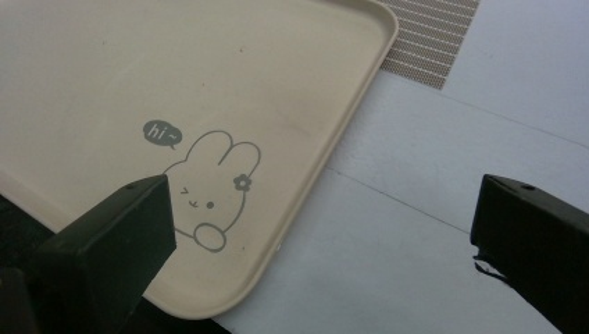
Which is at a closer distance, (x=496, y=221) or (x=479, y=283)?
(x=496, y=221)

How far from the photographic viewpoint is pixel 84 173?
7.89 inches

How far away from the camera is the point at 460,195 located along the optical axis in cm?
18.3

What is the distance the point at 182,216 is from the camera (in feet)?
0.60

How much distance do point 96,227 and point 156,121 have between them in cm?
17.3

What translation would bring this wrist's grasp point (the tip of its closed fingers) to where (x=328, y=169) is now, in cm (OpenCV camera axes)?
(1.3, -0.5, 8.2)

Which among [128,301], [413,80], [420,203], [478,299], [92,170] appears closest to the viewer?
[128,301]

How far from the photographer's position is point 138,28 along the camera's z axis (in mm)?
268

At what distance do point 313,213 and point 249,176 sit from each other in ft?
0.15

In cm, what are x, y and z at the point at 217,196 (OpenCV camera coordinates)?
(-4.7, 1.9, 18.8)

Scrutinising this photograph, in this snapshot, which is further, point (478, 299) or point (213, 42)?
point (213, 42)

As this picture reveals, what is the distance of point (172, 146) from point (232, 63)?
0.08m

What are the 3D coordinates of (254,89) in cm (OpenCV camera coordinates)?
(-2.9, -5.7, 22.7)

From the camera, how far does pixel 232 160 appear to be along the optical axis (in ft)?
0.65

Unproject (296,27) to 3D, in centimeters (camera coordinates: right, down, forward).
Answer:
(0.2, -11.9, 25.6)

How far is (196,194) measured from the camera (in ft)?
0.62

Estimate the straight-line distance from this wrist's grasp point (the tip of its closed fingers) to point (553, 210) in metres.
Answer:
0.07

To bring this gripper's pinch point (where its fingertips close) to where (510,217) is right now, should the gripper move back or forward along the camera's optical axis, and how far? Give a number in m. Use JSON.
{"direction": "back", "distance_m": 0.033}

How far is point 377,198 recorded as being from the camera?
0.18 metres

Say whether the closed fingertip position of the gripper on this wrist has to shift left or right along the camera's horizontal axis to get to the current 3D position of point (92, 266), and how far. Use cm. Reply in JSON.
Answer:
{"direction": "left", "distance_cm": 4.7}

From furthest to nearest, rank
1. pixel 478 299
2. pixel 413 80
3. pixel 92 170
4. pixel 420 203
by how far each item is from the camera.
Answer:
pixel 413 80 → pixel 92 170 → pixel 420 203 → pixel 478 299

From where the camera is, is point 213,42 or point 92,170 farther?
point 213,42

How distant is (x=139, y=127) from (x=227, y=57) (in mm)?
87

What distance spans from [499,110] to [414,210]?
0.10 m

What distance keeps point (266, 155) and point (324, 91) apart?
0.07 m

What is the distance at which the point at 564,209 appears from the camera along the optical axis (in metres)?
0.07

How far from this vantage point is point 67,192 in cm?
19.4
